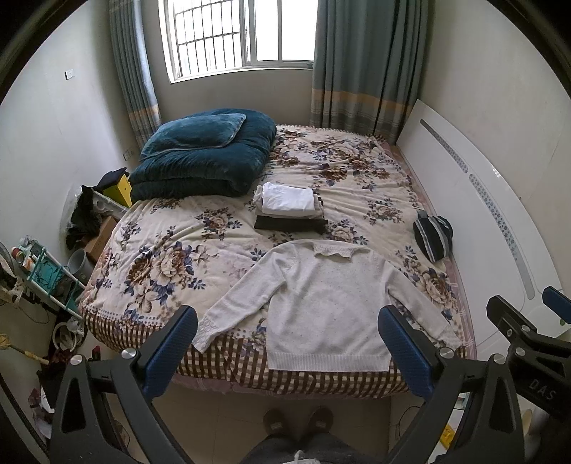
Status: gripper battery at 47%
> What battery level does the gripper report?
The gripper battery is at 47%.
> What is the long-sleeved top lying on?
It is lying on a bed covered with a floral sheet.
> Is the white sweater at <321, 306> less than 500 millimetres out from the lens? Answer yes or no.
No
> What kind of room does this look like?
It looks like a small bedroom with a window and long curtains.
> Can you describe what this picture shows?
A wide-angle view looks down on a bed with clothes and folded bedding on it, with black gripper parts along the bottom and right edges and someone's feet in slippers below.
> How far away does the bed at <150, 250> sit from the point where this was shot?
~893 millimetres
